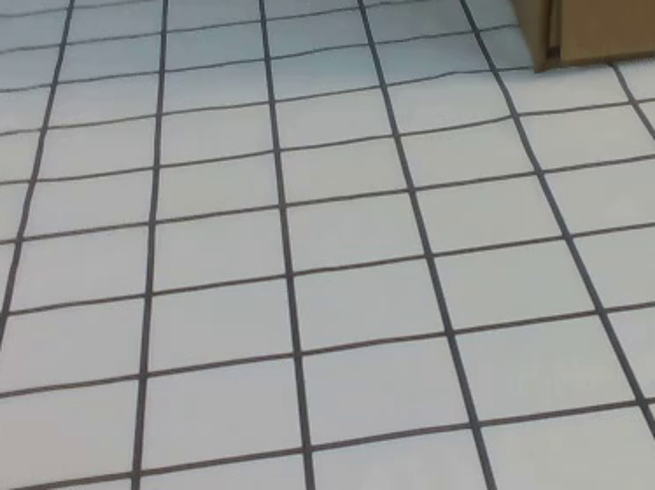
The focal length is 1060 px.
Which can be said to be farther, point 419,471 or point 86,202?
point 86,202

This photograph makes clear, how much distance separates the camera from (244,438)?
0.886ft

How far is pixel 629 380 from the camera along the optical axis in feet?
0.885

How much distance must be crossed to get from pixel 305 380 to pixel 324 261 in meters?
0.051

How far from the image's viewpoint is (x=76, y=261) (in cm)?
33.9

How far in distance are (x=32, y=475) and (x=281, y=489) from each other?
2.52 inches

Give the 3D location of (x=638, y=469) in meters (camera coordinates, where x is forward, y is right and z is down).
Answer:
(0.246, 0.073, 0.053)

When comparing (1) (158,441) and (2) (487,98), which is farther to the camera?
(2) (487,98)

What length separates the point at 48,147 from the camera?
39.7cm

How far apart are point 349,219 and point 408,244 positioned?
0.080ft

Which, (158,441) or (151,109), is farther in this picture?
(151,109)

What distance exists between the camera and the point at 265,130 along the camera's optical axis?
390mm

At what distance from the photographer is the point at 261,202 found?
35.3cm

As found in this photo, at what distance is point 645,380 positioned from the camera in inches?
10.58

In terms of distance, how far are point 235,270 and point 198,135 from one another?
8.5cm

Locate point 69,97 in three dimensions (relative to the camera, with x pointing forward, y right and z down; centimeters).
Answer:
(42.8, -10.2, -5.8)

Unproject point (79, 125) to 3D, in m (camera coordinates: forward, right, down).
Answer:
(0.409, -0.093, -0.045)

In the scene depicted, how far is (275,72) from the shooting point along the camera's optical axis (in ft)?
1.393

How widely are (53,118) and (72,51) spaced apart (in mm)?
56

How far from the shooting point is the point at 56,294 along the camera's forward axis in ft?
1.071

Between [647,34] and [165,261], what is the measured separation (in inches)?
7.53
